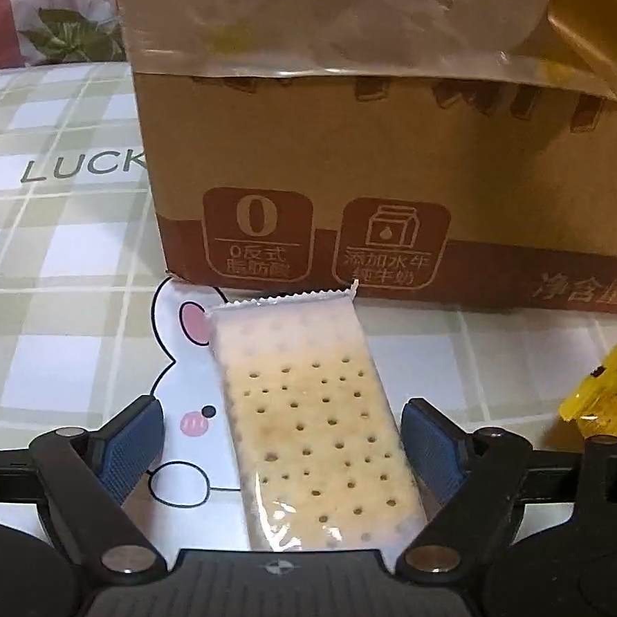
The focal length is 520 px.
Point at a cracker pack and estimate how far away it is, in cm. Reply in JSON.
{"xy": [312, 426], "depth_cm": 14.3}
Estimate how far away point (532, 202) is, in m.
0.149
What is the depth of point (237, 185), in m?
0.155
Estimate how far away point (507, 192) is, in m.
0.148
